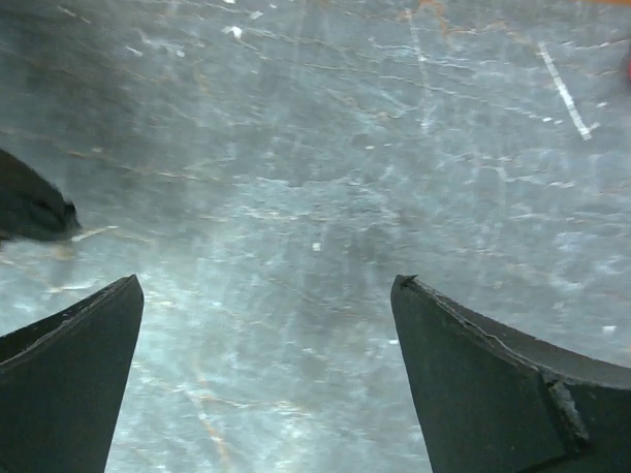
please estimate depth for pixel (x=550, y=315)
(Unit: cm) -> 29.8 centimeters
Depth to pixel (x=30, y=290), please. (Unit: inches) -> 11.7 inches
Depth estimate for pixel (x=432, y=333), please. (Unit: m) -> 0.118 meters
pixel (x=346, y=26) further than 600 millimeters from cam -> nope
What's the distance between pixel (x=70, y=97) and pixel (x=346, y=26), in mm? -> 200 millimeters
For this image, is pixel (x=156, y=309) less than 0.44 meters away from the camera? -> yep
